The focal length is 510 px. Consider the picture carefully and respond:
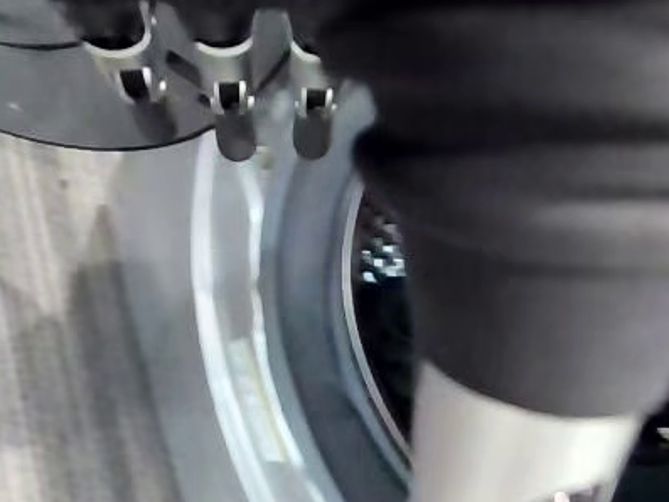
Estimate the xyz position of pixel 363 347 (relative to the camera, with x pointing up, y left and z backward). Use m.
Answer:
(-0.069, -0.020, -0.372)

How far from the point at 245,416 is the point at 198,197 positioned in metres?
0.178

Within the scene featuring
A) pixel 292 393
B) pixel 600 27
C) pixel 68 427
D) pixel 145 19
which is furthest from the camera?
pixel 68 427

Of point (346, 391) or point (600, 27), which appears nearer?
point (600, 27)

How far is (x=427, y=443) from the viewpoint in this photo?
0.070 metres

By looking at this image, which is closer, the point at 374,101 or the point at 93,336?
the point at 374,101

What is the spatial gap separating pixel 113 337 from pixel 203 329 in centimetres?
18.3

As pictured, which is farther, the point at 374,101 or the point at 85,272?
the point at 85,272

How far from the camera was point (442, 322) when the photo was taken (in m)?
0.065

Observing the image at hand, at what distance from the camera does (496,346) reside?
0.200 ft

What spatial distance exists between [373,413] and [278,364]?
7.4cm

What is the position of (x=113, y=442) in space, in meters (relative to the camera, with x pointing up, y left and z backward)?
(-0.199, 0.230, -0.529)

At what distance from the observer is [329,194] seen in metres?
0.331

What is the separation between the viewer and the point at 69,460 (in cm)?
50.2

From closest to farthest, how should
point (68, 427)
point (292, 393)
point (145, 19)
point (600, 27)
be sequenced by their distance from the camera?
point (600, 27)
point (145, 19)
point (292, 393)
point (68, 427)

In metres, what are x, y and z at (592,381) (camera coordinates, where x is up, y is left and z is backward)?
(-0.014, -0.027, -0.057)

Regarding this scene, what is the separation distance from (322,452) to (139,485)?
0.938 ft

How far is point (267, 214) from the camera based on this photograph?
13.92 inches

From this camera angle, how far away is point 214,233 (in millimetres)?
395

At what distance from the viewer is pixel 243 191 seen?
0.364m

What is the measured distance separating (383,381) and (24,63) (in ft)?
1.016

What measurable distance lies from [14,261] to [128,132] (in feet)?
0.943

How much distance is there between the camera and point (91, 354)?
0.538 m
